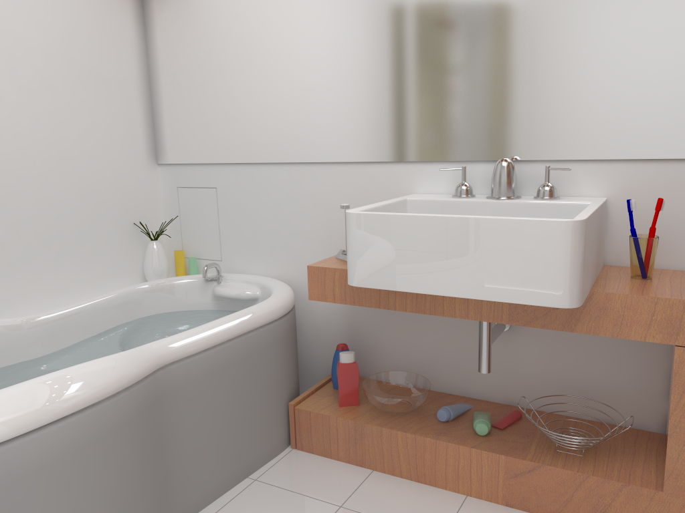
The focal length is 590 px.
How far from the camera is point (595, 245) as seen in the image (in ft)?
5.38

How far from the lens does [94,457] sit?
132 cm

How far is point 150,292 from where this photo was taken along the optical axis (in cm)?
246

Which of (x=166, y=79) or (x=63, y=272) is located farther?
(x=166, y=79)

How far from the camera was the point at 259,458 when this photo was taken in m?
2.08

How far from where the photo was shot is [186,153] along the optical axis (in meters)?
2.66

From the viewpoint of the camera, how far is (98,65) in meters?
2.45

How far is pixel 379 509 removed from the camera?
1.84 metres

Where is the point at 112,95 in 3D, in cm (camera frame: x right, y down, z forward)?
(-98, -69, 252)

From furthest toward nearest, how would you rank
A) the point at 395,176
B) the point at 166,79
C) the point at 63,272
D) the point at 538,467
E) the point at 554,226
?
the point at 166,79 > the point at 63,272 > the point at 395,176 > the point at 538,467 > the point at 554,226

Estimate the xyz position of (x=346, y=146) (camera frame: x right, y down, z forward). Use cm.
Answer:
(2, -42, 226)

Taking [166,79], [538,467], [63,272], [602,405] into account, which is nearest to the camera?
[538,467]

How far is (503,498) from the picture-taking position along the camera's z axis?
1.83m

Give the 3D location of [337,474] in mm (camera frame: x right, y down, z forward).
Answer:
(-17, 749, 2034)

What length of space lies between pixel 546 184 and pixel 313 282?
82 cm

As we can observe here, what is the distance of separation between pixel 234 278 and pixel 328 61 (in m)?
0.97

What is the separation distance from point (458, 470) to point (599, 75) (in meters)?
1.30

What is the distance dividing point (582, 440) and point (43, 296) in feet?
6.51

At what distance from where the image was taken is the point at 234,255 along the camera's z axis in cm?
265

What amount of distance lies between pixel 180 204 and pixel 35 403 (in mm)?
1652

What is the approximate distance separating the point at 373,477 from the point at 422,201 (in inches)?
37.4

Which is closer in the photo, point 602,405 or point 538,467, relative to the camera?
point 538,467

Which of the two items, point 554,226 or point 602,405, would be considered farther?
point 602,405
